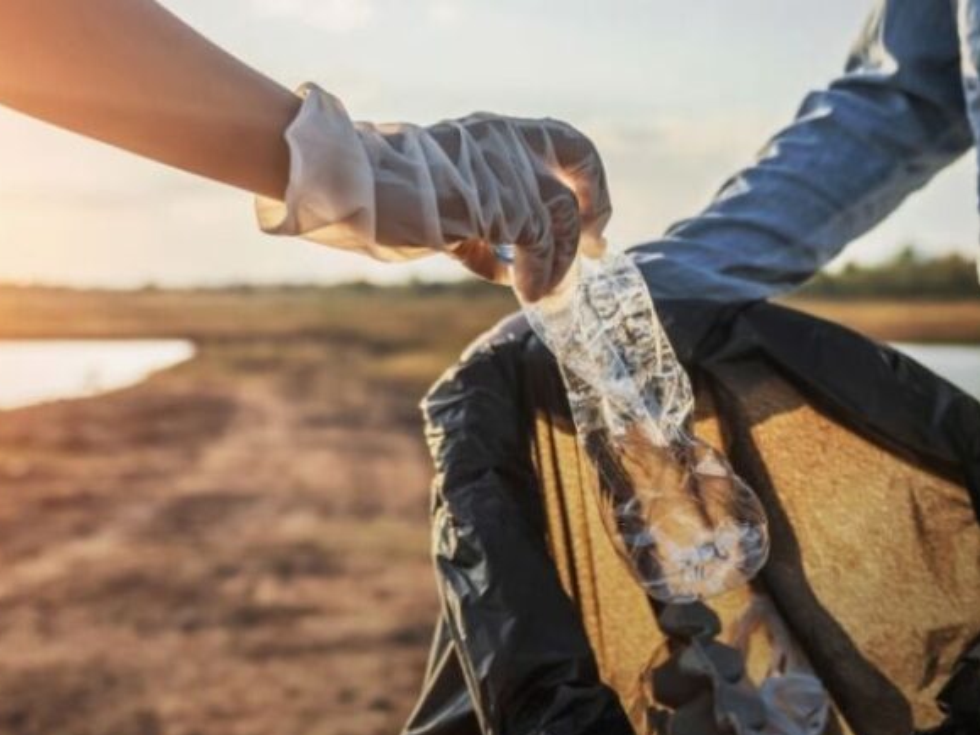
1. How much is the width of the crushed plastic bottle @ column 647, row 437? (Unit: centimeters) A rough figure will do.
About 6 centimeters across.
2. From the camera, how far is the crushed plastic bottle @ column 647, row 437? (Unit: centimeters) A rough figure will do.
It's 153 centimeters away.
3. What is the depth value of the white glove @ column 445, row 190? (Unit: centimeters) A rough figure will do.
Its depth is about 138 centimeters.
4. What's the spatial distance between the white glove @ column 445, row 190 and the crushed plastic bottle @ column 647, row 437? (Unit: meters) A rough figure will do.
I'd say 0.22 meters.
